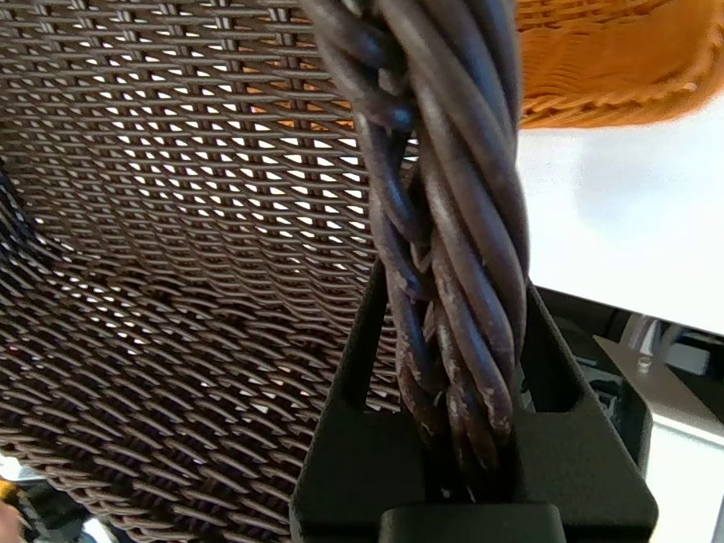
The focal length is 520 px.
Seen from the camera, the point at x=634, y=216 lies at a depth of 13.6 inches.
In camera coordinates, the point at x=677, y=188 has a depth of 12.5 inches.
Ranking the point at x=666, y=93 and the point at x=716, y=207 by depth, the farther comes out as the point at x=716, y=207.
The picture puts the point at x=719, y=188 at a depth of 11.9 inches.
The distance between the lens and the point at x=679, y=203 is 12.7 inches.
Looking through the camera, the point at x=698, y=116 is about 11.6 inches away.
